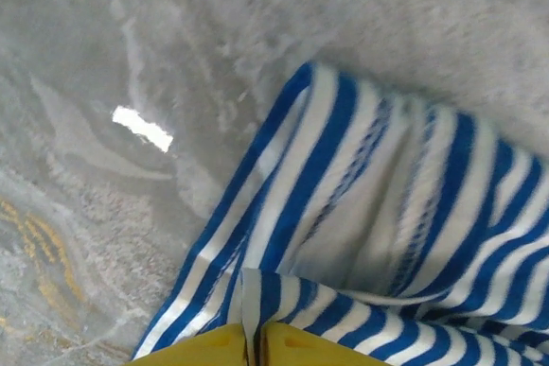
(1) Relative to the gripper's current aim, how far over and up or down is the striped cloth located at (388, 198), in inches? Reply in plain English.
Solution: Shift 1.3 inches right and 1.3 inches up.
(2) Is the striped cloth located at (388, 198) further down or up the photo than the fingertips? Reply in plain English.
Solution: The striped cloth located at (388, 198) is further up in the photo.
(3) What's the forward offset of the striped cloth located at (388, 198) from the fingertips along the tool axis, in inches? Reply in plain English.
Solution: The striped cloth located at (388, 198): 0.6 inches.
